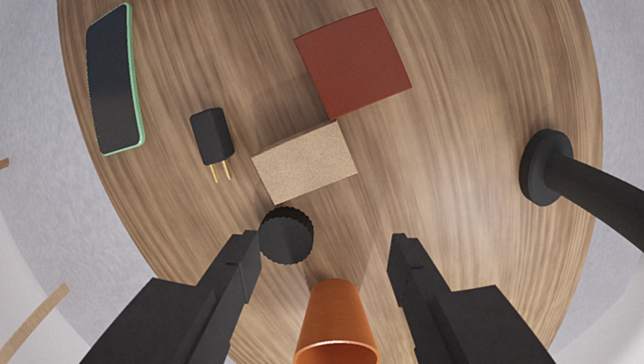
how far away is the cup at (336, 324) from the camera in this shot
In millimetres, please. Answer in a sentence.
The estimated depth of the cup at (336, 324) from the camera is 188mm.

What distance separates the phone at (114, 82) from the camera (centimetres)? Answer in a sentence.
The depth of the phone at (114, 82) is 18cm.

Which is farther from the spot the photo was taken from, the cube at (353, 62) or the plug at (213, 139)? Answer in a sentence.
When the cube at (353, 62) and the plug at (213, 139) are compared by camera distance, the farther is the plug.

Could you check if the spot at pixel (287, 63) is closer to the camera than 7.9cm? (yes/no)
No

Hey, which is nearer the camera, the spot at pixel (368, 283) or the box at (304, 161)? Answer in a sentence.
Between the spot at pixel (368, 283) and the box at (304, 161), the lens is nearest to the box at (304, 161).

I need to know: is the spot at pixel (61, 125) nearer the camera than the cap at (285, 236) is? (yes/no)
No

